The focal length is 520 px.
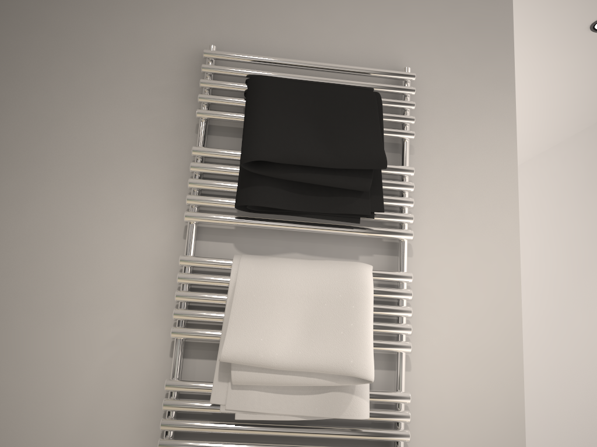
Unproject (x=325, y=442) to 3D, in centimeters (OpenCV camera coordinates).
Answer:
(5, 46, 101)

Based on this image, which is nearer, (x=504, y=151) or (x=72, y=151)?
(x=72, y=151)

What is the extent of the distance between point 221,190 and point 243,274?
7.3 inches

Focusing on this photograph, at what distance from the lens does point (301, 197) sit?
3.36 ft

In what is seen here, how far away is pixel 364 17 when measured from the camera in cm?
122

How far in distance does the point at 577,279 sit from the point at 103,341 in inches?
110

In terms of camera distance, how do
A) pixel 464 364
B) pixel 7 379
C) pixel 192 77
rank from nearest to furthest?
pixel 7 379 < pixel 464 364 < pixel 192 77

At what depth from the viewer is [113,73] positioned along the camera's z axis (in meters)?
1.13

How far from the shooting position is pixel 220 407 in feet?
3.10

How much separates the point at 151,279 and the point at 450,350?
63 centimetres

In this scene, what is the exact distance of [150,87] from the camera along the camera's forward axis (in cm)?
113

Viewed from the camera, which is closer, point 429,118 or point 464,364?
point 464,364

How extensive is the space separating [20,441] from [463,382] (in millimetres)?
865

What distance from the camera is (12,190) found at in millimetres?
1050

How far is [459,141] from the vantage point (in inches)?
46.5

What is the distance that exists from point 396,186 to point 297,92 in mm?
285

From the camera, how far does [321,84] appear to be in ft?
3.57

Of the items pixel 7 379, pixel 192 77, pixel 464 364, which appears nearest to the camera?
pixel 7 379

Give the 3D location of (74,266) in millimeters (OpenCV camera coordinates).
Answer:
(-447, 121, 1032)

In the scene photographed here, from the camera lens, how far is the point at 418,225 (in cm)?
113

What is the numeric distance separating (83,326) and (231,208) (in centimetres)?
37

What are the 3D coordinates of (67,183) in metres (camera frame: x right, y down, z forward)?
(-0.48, -0.05, 1.07)

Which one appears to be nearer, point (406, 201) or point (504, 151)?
point (406, 201)
